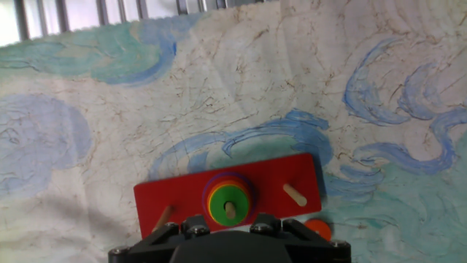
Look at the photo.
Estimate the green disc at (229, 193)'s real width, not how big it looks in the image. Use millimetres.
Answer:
Around 34 millimetres.
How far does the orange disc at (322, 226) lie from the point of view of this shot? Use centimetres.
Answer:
Around 33.4 centimetres.
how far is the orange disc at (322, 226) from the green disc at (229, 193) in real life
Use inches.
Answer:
Around 4.3 inches.
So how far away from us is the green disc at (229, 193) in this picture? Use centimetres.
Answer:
Around 29.2 centimetres.
